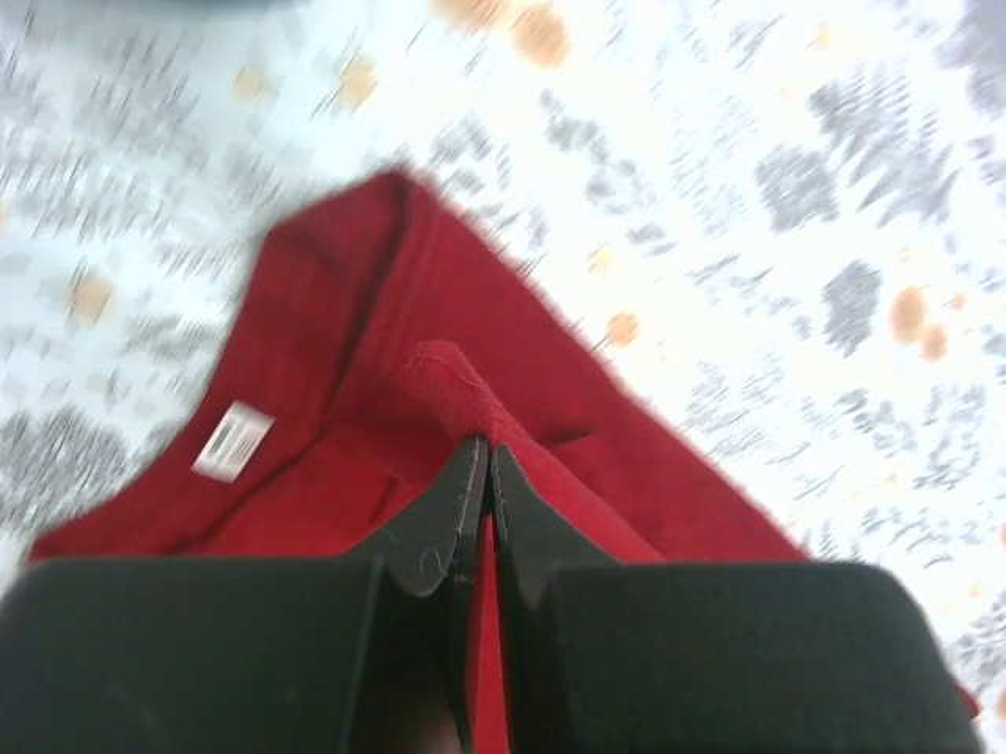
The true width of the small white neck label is 16 millimeters.
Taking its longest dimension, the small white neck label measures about 31 millimeters.
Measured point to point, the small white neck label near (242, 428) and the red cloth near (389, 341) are 67 millimeters apart.
